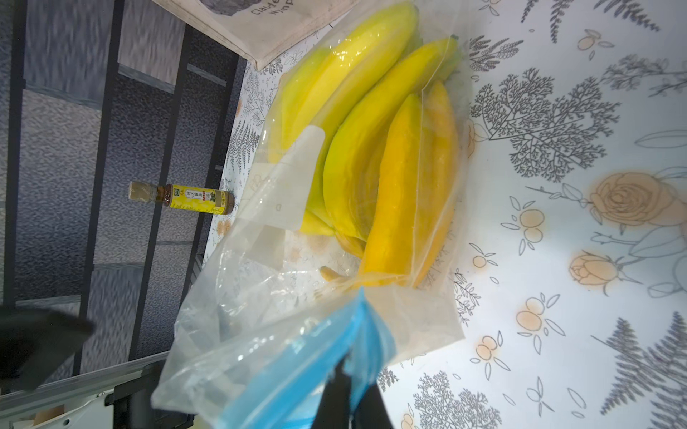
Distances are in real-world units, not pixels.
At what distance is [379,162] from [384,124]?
2.5 centimetres

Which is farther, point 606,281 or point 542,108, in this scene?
point 542,108

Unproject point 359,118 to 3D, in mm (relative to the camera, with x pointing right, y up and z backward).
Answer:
(9, 64, -171)

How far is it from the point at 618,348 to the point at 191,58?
65.4 centimetres

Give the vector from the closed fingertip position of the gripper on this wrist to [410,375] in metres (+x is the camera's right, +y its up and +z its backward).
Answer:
(0.054, -0.076, -0.109)

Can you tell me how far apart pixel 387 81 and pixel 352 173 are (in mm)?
66

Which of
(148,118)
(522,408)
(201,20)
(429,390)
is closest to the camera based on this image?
(522,408)

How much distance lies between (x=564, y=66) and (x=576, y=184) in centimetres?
7.1

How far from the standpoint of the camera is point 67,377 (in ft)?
1.730

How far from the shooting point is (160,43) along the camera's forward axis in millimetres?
425

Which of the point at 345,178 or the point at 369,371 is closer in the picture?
the point at 369,371

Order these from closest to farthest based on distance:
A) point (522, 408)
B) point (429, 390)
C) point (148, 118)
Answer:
point (522, 408) < point (429, 390) < point (148, 118)

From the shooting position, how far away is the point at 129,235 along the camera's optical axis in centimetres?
50.4

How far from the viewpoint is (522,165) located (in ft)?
0.536

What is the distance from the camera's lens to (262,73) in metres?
0.433

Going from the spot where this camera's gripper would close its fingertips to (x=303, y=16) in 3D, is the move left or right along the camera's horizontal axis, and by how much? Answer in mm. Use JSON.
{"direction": "left", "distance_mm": 59}

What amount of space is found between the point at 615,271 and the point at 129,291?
2.531 feet

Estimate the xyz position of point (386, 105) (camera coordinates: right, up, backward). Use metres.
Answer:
(0.028, 0.072, -0.168)

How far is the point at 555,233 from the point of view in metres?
0.149

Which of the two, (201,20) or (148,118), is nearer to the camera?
(201,20)

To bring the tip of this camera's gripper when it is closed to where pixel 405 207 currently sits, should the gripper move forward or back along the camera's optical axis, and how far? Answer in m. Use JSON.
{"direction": "forward", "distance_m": 0.053}

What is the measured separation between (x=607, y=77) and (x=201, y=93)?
1.934ft

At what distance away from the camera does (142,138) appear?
0.456m

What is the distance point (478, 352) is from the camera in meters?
0.172

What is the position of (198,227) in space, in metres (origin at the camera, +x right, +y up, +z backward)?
(-0.363, -0.027, -0.587)

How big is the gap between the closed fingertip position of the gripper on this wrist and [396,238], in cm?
7.1

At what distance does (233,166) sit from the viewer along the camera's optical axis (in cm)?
48.7
